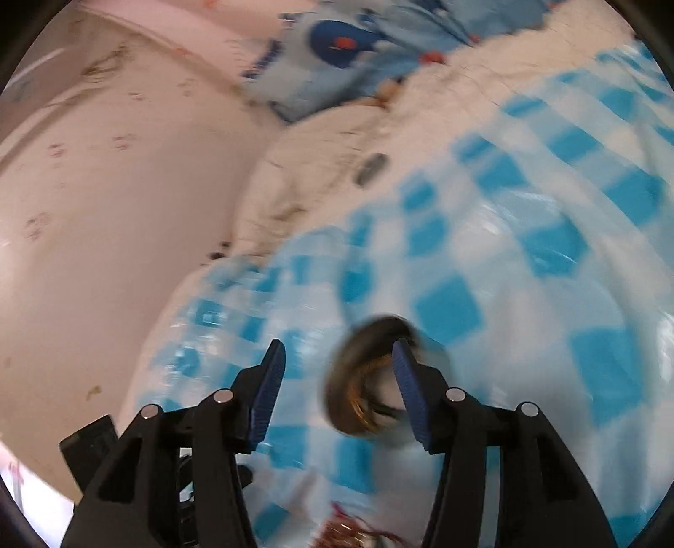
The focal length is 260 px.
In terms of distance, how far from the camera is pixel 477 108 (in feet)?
1.225

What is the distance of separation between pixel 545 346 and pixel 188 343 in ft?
1.761

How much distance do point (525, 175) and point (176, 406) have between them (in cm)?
61.4

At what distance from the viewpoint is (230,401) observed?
0.235 ft

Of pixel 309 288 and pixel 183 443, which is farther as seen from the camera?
pixel 309 288

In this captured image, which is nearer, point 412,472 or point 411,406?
point 411,406

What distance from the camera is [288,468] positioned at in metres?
0.243

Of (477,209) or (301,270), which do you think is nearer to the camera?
(477,209)

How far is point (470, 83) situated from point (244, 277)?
27.04 inches

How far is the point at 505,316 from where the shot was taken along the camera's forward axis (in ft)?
0.490

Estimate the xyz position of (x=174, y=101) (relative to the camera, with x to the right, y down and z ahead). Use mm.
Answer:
(-802, -882, 840)

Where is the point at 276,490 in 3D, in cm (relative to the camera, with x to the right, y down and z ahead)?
(-7.4, 24.7, 22.9)

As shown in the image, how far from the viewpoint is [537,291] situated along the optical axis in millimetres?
137

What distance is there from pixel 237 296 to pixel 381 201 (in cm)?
34.4

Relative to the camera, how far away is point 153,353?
44.7 centimetres

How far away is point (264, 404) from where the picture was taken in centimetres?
8.1

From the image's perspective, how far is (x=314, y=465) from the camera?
0.725ft

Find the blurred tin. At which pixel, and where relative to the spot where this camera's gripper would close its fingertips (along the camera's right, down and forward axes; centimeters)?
(367,388), offset (2.3, 5.5, 8.3)
